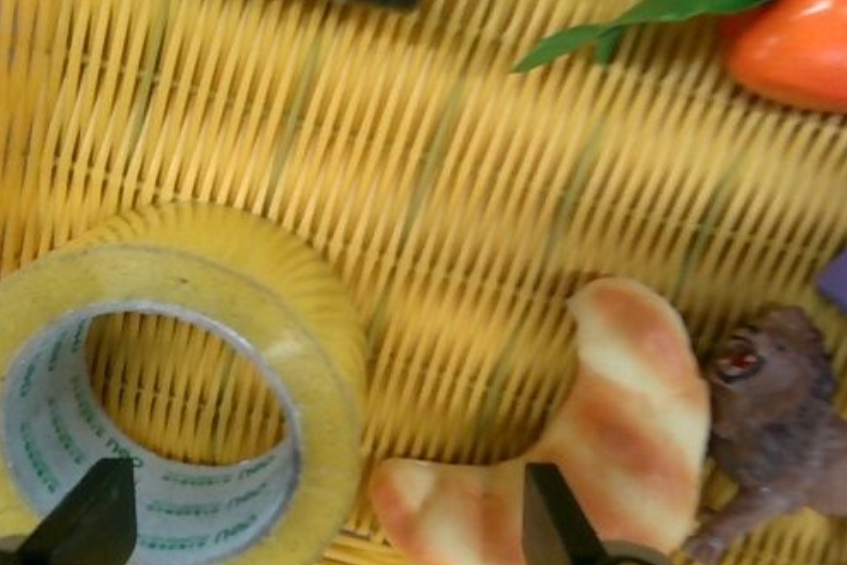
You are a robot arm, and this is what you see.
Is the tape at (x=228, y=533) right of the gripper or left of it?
left

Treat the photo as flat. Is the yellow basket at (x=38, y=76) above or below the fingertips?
above

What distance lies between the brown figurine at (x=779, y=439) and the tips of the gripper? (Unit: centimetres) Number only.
13.1

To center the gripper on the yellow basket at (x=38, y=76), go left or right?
left

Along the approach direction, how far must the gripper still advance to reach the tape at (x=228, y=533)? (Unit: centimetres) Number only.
2.6

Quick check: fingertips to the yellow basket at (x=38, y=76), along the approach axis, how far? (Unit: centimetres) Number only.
4.4

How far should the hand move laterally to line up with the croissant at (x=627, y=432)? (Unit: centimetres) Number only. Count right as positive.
+8.3

